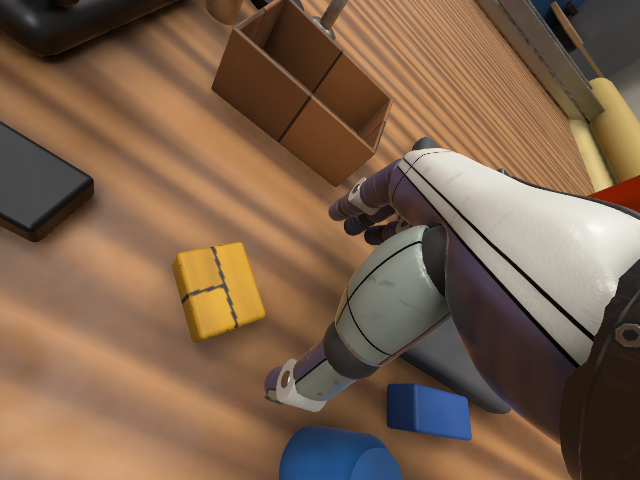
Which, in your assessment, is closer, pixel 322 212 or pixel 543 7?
pixel 322 212

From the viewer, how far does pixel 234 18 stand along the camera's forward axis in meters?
0.291

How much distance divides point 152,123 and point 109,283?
0.116 meters

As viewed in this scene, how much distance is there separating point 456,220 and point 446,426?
203 mm

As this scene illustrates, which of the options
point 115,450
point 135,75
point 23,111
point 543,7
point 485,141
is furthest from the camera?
point 543,7

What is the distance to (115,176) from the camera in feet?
0.593

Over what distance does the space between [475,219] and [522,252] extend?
0.015 metres

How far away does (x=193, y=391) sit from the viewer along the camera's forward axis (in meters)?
0.161

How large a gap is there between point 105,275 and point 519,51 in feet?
5.466

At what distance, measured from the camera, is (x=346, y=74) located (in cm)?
29.6

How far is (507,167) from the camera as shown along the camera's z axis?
0.614 meters

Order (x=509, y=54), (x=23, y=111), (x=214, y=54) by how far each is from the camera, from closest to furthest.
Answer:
(x=23, y=111) < (x=214, y=54) < (x=509, y=54)

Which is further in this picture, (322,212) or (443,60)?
(443,60)

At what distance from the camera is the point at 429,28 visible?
0.684 meters

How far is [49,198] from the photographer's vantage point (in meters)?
0.143

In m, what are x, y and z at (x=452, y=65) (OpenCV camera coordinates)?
(0.301, -0.397, 0.674)

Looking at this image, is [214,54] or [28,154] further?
[214,54]

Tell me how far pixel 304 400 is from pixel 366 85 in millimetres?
289

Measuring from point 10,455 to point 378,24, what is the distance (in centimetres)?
65.0

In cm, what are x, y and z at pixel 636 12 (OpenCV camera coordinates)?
(196.6, -141.3, 184.1)

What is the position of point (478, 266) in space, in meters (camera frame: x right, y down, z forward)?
(0.034, 0.006, 0.063)

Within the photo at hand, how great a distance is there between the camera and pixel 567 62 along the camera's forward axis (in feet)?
3.911

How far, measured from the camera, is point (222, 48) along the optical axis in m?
0.276
